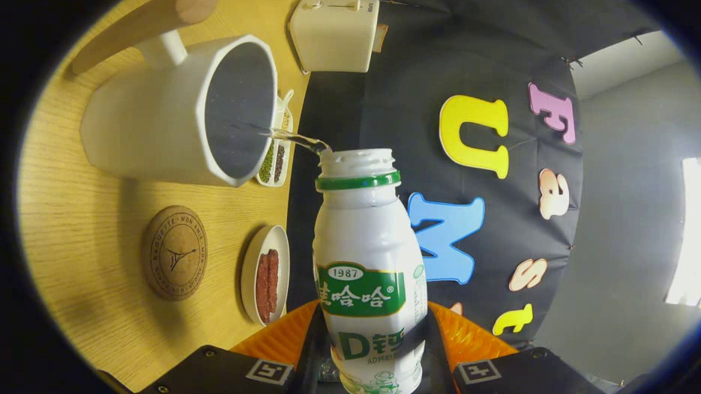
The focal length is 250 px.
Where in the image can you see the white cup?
(178, 116)

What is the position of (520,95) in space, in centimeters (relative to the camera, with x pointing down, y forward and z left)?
(-54.6, 82.4, -74.5)

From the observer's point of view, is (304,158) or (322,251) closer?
(322,251)

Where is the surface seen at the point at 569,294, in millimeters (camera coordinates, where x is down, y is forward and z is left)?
(622, 850, -1205)

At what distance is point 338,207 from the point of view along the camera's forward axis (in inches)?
4.11

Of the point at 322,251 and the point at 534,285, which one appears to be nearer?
the point at 322,251

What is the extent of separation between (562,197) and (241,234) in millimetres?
1272

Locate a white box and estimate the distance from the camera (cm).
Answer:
[334,34], 37.3 cm

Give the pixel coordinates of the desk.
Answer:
(87, 243)

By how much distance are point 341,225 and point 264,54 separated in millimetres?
98

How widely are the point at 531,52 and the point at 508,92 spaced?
1.530 ft

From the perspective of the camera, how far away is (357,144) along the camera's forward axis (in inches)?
30.75

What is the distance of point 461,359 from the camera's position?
69 millimetres

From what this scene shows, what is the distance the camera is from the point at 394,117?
78.8cm

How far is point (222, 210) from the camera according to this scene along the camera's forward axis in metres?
0.28

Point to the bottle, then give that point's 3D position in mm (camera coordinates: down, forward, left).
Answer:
(368, 273), at (36, 96, -7)

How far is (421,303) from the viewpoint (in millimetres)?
110

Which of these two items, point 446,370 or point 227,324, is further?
point 227,324

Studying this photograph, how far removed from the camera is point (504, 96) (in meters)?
0.82

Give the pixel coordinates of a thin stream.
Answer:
[297,140]

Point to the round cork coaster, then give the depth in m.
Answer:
(175,252), 0.168 m

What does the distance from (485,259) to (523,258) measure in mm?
219

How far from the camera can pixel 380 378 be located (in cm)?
10.0
